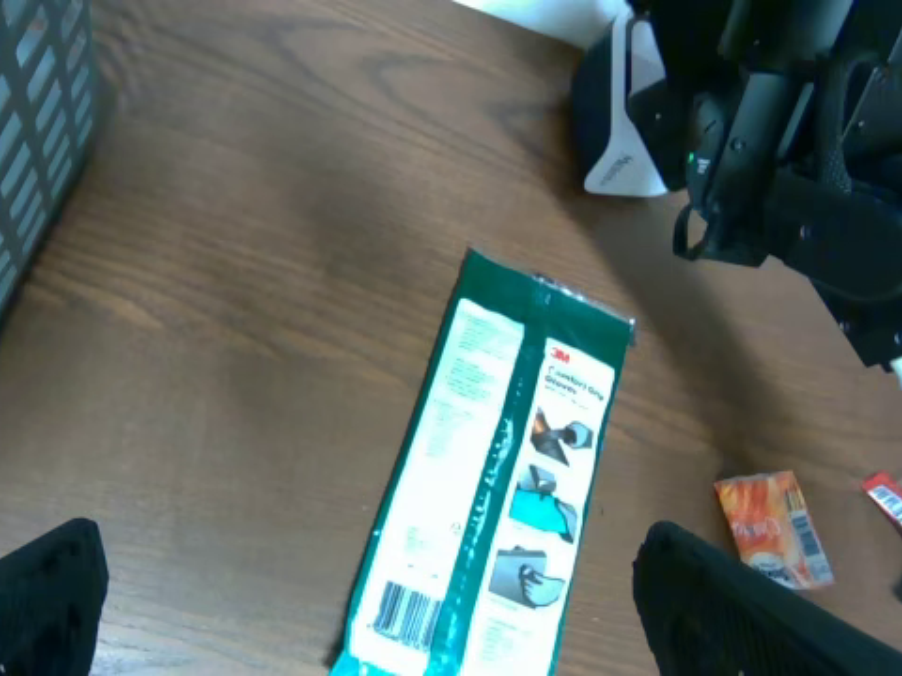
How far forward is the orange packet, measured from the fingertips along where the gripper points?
256 mm

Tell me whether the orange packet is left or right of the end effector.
Right

